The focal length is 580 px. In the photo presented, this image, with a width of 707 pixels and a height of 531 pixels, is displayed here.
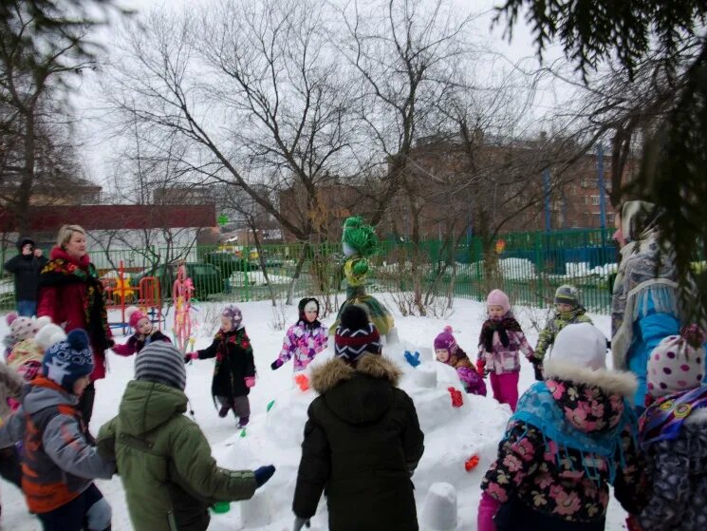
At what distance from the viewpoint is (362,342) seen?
2.73m

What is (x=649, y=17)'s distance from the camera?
5.29 feet

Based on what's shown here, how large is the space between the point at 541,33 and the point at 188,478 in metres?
2.02

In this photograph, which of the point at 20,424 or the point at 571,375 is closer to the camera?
the point at 571,375

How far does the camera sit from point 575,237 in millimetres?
12144

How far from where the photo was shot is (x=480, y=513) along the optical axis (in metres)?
2.26

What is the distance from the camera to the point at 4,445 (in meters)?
2.87

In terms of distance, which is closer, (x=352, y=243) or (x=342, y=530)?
(x=342, y=530)

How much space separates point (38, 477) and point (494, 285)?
34.2 feet

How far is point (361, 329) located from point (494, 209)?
2858mm

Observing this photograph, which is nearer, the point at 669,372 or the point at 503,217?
the point at 669,372

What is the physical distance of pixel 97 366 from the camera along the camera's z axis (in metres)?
4.56

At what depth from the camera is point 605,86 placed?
14.6 ft

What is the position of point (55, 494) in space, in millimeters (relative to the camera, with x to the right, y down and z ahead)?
(-1439, 1104, 2778)

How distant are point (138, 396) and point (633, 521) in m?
2.05

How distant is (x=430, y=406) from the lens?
4.15 meters

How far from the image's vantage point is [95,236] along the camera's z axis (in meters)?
17.8

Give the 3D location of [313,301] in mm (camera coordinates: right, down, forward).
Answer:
(-406, 367, 5883)

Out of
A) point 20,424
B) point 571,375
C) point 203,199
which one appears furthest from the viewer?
point 203,199

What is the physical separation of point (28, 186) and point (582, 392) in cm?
1019

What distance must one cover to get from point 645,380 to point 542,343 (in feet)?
7.89

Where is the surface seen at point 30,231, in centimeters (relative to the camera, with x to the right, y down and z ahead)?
(-921, -98, 1642)

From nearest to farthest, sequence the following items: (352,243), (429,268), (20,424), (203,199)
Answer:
(20,424) < (352,243) < (429,268) < (203,199)
